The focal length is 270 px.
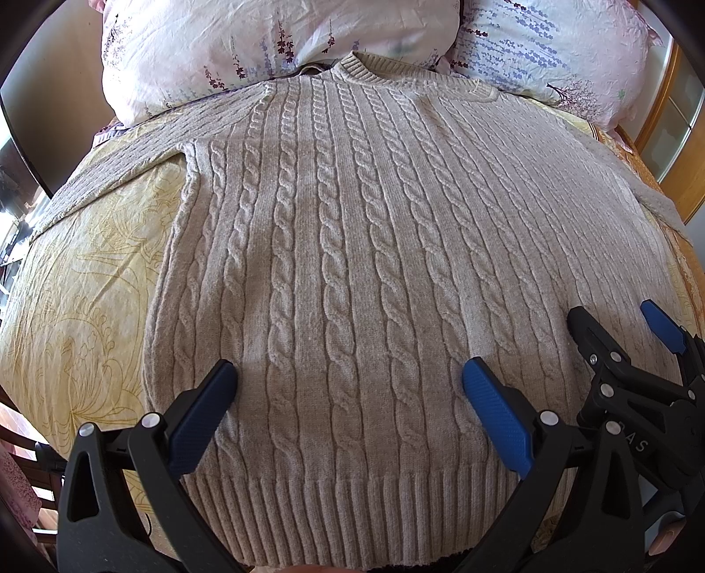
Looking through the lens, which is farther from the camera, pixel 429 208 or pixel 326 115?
pixel 326 115

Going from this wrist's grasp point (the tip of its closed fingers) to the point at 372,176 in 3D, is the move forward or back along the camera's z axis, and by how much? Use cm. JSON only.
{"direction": "forward", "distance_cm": 3.2}

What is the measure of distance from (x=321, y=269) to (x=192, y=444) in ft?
0.31

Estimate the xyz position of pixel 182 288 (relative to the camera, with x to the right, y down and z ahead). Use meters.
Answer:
(-0.084, 0.001, 0.115)

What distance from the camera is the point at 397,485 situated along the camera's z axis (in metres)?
0.08

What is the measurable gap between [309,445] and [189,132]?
28.7 centimetres

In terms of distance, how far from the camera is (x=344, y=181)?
160mm

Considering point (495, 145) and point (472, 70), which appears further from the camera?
point (472, 70)

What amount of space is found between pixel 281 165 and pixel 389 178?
0.07 meters

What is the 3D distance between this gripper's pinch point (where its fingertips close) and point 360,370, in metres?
0.03

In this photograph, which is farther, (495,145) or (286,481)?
(495,145)

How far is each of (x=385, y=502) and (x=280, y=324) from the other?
0.09 metres

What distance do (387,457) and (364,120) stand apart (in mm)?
238

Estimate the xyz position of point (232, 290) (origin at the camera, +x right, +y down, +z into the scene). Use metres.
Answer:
(-0.056, 0.002, 0.119)

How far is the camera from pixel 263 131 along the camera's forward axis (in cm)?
19.4

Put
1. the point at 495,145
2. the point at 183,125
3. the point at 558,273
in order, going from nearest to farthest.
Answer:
1. the point at 558,273
2. the point at 495,145
3. the point at 183,125

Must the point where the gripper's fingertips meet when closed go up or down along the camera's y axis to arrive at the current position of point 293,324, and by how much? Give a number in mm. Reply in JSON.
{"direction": "up", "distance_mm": 19}

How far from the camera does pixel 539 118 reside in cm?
24.7

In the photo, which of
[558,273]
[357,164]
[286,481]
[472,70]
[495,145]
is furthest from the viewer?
[472,70]

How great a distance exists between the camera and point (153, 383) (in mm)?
92

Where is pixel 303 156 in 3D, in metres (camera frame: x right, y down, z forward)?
(-0.033, -0.091, 0.172)

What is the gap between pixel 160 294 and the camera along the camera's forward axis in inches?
4.39

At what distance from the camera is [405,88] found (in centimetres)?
24.7

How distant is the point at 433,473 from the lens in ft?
0.28

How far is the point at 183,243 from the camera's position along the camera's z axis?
132 mm

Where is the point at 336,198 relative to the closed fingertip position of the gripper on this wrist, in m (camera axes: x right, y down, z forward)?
(-0.008, -0.086, 0.021)

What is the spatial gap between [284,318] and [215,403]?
0.05 m
